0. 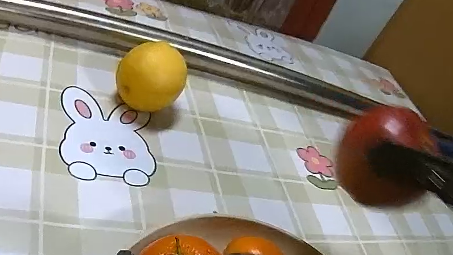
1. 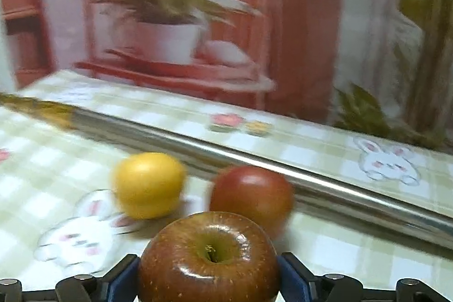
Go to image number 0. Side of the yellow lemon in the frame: left.
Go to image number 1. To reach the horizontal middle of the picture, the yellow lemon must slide right.
